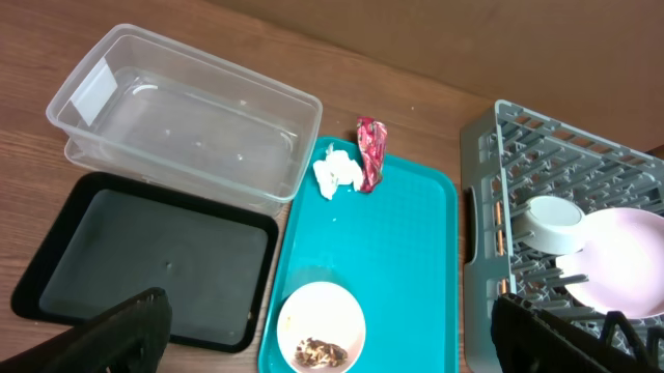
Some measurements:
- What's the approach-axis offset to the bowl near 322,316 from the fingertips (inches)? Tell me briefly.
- 11.0 inches from the fingertips.
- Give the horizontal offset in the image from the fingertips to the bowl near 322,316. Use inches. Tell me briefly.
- 0.6 inches to the left, roughly.
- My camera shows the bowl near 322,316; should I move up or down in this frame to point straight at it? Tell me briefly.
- Down.
